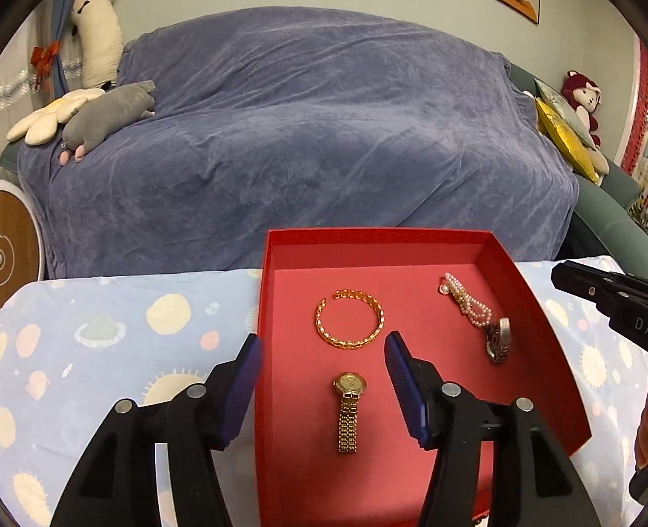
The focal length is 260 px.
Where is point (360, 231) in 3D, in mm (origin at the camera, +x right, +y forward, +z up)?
(33, 238, 29)

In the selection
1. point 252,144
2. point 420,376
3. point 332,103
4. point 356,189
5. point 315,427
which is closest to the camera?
point 420,376

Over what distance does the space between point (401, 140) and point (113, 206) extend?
84.7 centimetres

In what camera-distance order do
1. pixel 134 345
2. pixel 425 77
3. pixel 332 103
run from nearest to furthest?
pixel 134 345 < pixel 332 103 < pixel 425 77

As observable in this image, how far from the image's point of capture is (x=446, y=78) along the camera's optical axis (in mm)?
874

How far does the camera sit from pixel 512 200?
27.67 inches

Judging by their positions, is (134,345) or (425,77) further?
(425,77)

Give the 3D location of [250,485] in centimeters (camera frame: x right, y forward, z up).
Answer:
(-4.8, 12.1, -14.3)

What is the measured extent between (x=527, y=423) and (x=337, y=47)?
115.8 centimetres

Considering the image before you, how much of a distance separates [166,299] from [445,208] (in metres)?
0.727

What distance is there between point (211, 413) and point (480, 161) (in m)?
0.858

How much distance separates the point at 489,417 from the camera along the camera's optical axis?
61mm

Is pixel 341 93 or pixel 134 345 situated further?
pixel 341 93

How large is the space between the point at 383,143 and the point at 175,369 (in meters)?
0.658

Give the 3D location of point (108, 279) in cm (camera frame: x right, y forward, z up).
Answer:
(-25.6, 23.6, -1.5)

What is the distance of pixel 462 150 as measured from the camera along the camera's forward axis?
26.11 inches

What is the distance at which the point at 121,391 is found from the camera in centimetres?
15.1

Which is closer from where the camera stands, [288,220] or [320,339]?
[320,339]

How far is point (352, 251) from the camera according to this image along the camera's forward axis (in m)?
0.253

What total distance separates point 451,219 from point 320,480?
75.4cm

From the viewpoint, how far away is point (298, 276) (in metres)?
0.255

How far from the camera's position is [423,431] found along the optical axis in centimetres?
6.3

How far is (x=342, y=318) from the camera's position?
0.733ft
